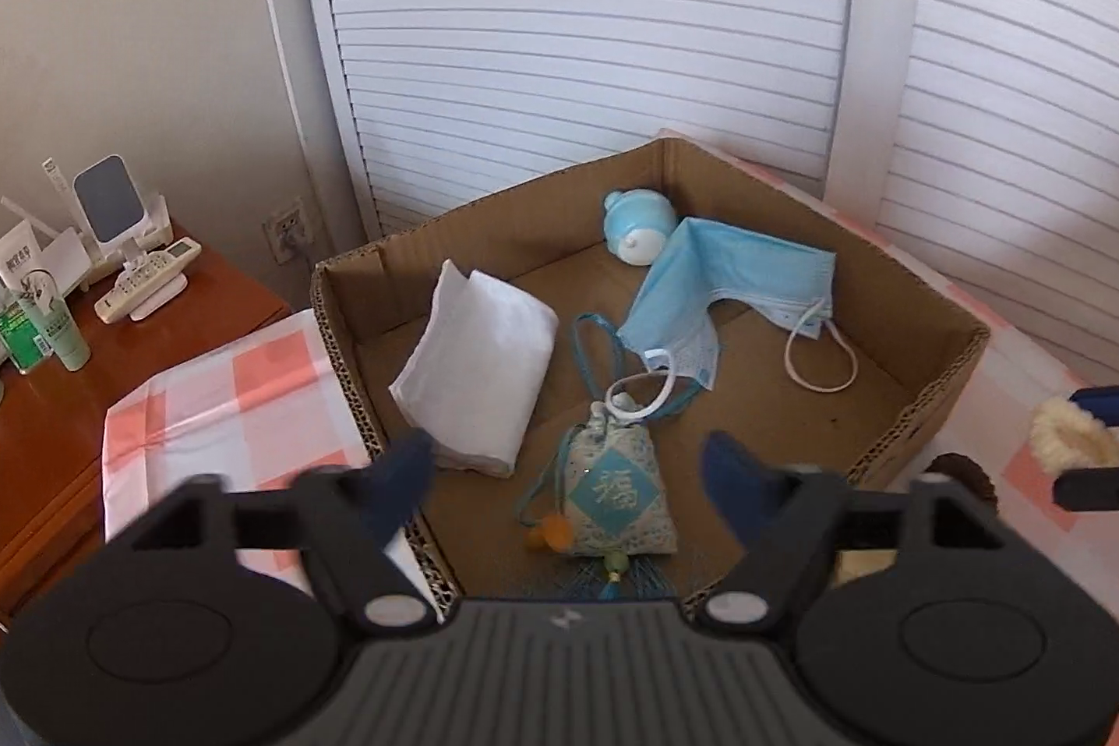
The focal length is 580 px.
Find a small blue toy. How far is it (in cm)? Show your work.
Location: (640, 220)
Endpoints: (640, 189), (640, 265)
Apparent size = 265 - 189 = 76 px
True size: about 4.8 cm
Distance = focal length * true size / apparent size = 580 * 4.8 / 76 = 36.6 cm
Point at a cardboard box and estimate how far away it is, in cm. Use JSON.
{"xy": [535, 234], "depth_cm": 36.9}
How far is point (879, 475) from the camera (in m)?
0.197
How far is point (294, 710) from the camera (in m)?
0.041
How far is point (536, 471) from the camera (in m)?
0.256
